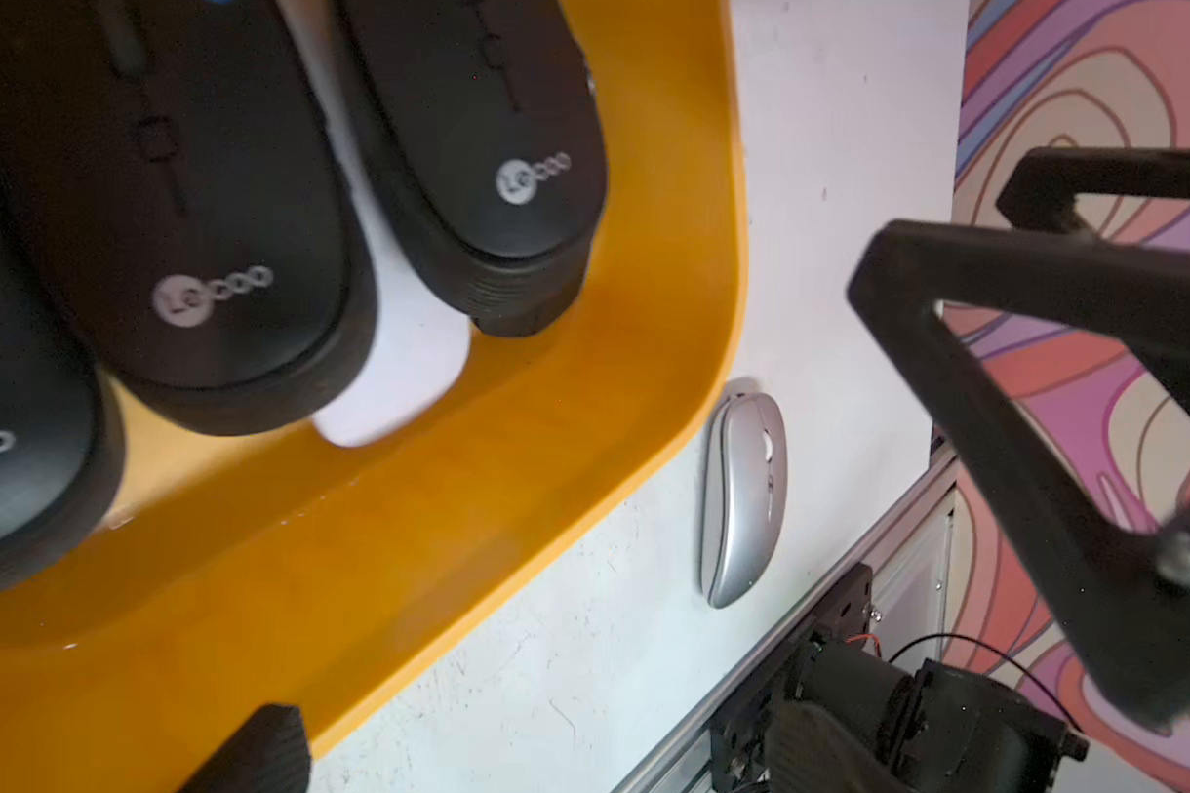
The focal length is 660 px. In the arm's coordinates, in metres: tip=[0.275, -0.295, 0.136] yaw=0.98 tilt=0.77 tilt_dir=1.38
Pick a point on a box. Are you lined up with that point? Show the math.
Box: pixel (222, 610)
Spot straight below the gripper: (249, 503)
Error right in the picture: about -0.013 m
Error up in the picture: about -0.020 m
Picture right, in the arm's axes = (cos(yaw), sin(yaw)) = (cos(0.98), sin(0.98)) = (0.557, 0.830)
Picture up, in the arm's axes = (-sin(yaw), cos(yaw)) = (-0.830, 0.557)
Move = error right * picture right + error up * picture up = -0.013 * (0.557, 0.830) + (-0.020) * (-0.830, 0.557) = (0.009, -0.022) m
Goal = tip + move = (0.275, -0.295) + (0.009, -0.022) = (0.284, -0.317) m
Distance to move = sqrt(0.009^2 + (-0.022)^2) = 0.024 m
Lined up (within 0.02 m)? 0.024 >= 0.02, so no
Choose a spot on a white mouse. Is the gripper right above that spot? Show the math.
White mouse: pixel (404, 368)
Spot straight below the gripper: (249, 503)
Error right in the picture: about 0.037 m
Error up in the picture: about 0.034 m
Picture right, in the arm's axes = (cos(yaw), sin(yaw)) = (cos(0.98), sin(0.98)) = (0.557, 0.830)
Picture up, in the arm's axes = (-sin(yaw), cos(yaw)) = (-0.830, 0.557)
Move = error right * picture right + error up * picture up = 0.037 * (0.557, 0.830) + 0.034 * (-0.830, 0.557) = (-0.008, 0.050) m
Goal = tip + move = (0.275, -0.295) + (-0.008, 0.050) = (0.267, -0.245) m
Distance to move = sqrt((-0.008)^2 + 0.050^2) = 0.051 m
Lined up (within 0.02 m)? 0.051 >= 0.02, so no
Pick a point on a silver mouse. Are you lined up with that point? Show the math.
Silver mouse: pixel (740, 487)
Spot straight below the gripper: (249, 503)
Error right in the picture: about 0.224 m
Error up in the picture: about -0.046 m, ignoring height (the point only appears above the landing spot because of the viewpoint)
Picture right, in the arm's axes = (cos(yaw), sin(yaw)) = (cos(0.98), sin(0.98)) = (0.557, 0.830)
Picture up, in the arm's axes = (-sin(yaw), cos(yaw)) = (-0.830, 0.557)
Move = error right * picture right + error up * picture up = 0.224 * (0.557, 0.830) + (-0.046) * (-0.830, 0.557) = (0.163, 0.160) m
Goal = tip + move = (0.275, -0.295) + (0.163, 0.160) = (0.438, -0.135) m
Distance to move = sqrt(0.163^2 + 0.160^2) = 0.228 m
Lined up (within 0.02 m)? 0.228 >= 0.02, so no
